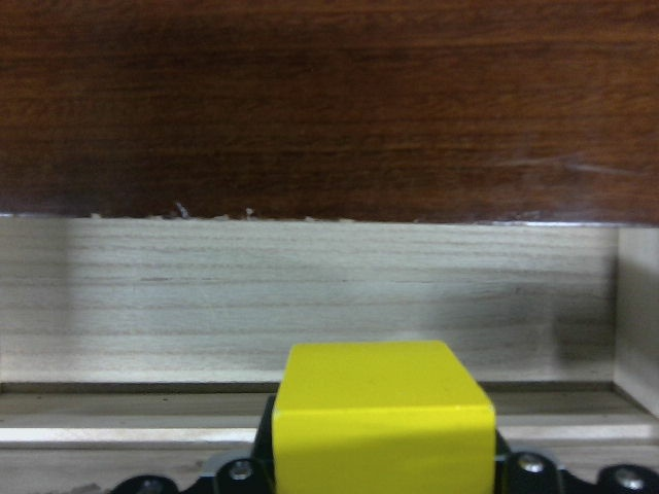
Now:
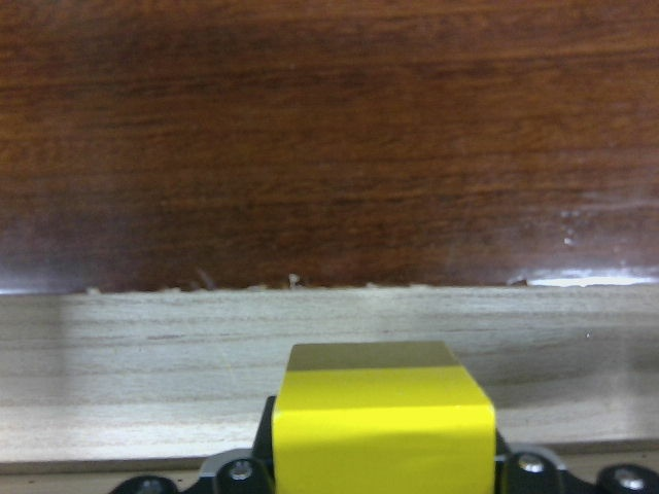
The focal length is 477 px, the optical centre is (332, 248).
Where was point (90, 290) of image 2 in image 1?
[93, 215]
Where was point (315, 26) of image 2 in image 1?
[270, 17]
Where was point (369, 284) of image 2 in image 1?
[307, 218]
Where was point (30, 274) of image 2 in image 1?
[48, 202]
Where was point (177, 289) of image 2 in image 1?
[160, 217]
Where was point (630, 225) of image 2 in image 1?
[510, 179]
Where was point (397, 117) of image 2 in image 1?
[332, 90]
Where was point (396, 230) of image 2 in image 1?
[329, 176]
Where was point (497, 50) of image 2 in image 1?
[411, 40]
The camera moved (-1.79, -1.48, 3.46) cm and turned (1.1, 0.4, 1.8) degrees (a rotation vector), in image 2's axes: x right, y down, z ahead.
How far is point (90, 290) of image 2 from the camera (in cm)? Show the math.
Match in image 1: (93, 215)
Lens distortion: small
Corrected for the turn = (93, 215) rotated by (-1.1, -0.4, -1.8) degrees = (88, 232)
Disparity in y = 232 - 290 = -58 px
Pixels from centre = 232 - 248 = -16 px
Depth = (focal length · move down - pixels from centre · move ahead) / disparity = (477 · (-1.48) - (-16) · 3.46) / (-58) = (-705.96 - (-55.36)) / (-58) = -650.6 / (-58) = 11.2 cm
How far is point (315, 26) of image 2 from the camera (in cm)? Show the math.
Match in image 1: (270, 17)
Lens distortion: small
Corrected for the turn = (270, 17) rotated by (-1.1, -0.4, -1.8) degrees = (260, 30)
Disparity in x = 260 - 315 = -55 px
Pixels from centre = 260 - 332 = -72 px
Depth = (focal length · move right - pixels from centre · move ahead) / disparity = (477 · (-1.79) - (-72) · 3.46) / (-55) = (-853.83 - (-249.12)) / (-55) = -604.71 / (-55) = 11.0 cm
